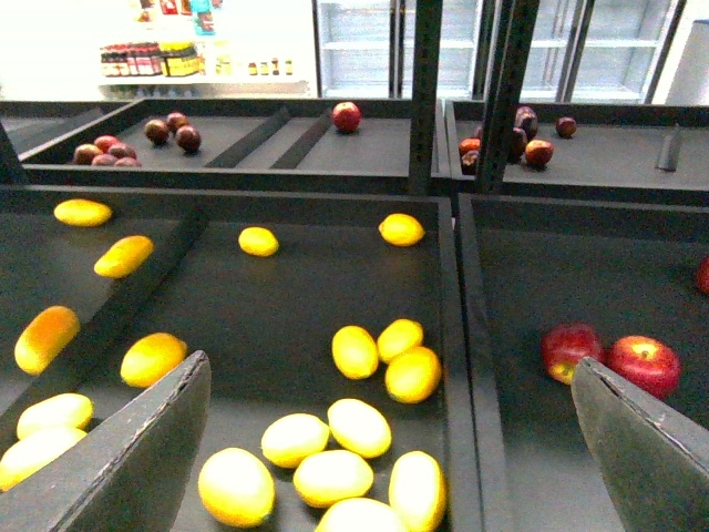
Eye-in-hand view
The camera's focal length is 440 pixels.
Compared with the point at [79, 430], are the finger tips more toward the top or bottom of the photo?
top
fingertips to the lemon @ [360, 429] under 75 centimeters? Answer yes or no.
yes
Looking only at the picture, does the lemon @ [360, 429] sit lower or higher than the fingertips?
lower
